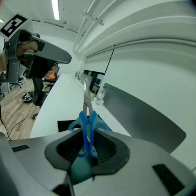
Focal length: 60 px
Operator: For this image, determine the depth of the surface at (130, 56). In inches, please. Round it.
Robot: 31 in.
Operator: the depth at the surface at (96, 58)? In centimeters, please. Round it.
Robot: 176 cm.
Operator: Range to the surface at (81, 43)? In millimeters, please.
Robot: 1713 mm.
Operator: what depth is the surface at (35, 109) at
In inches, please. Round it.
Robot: 39 in.
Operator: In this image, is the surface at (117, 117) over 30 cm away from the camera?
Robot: Yep.
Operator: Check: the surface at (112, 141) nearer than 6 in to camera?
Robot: Yep.
